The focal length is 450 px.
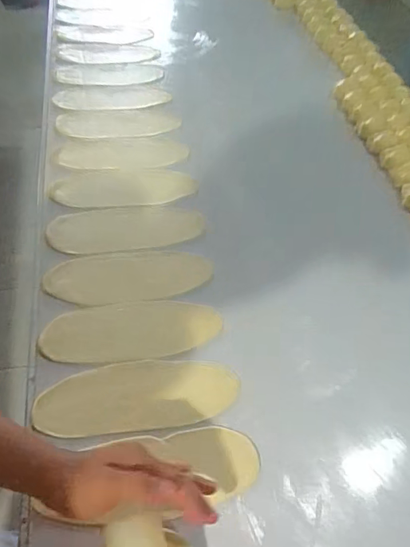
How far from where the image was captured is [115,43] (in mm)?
1095

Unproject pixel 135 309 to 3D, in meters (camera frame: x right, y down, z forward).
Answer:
(-0.095, 0.050, 0.626)

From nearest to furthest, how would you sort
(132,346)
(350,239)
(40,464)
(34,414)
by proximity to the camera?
(40,464) → (34,414) → (132,346) → (350,239)

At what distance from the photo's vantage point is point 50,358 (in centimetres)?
56.7

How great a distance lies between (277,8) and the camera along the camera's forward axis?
1.31 m

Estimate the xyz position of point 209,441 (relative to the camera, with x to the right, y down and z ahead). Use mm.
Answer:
(5, 191, 518)

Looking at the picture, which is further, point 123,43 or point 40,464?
point 123,43

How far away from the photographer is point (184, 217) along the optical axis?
2.432 feet

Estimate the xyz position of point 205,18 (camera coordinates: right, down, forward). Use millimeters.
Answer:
(1, -748, 1332)

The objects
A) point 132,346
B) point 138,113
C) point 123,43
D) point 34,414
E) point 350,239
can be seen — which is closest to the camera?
point 34,414

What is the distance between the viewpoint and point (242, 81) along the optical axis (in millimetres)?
1103

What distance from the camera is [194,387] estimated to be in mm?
558

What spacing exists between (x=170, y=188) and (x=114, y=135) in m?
0.18

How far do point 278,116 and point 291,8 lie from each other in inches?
18.95

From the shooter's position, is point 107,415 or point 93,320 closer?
point 107,415

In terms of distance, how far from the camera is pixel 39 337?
57.4cm

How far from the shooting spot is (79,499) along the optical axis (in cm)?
38.0

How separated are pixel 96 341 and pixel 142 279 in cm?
11.7

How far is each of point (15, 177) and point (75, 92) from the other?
53.59 inches

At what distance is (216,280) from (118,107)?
1.591 ft

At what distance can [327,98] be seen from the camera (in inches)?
40.01

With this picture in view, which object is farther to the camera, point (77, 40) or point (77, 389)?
point (77, 40)

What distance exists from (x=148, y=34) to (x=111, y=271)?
29.76 inches
